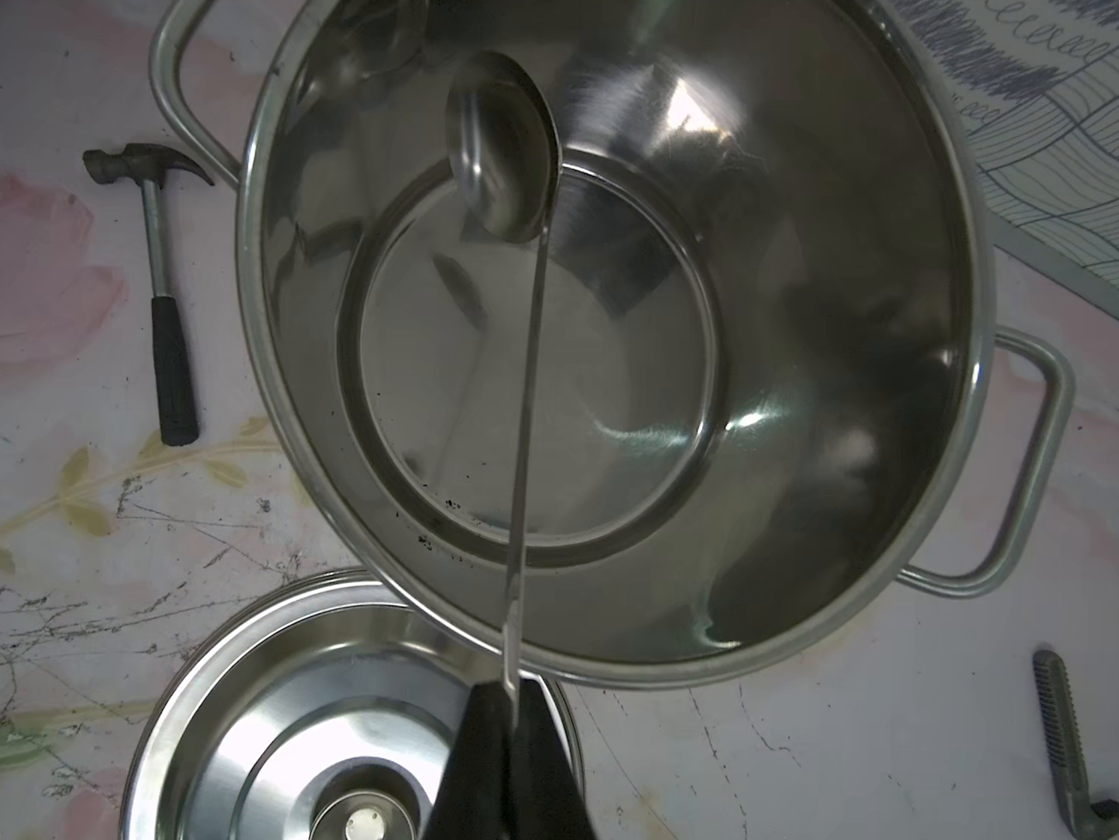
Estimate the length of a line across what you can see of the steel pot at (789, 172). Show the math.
True size ≈ 26.2 cm
Opposite edges: (265, 400), (966, 150)
Apparent size = √((966 − 265)² + (400 − 150)²) = 744 px
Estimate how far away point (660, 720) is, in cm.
33.1
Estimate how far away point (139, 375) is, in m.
0.301
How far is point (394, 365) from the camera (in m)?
0.319
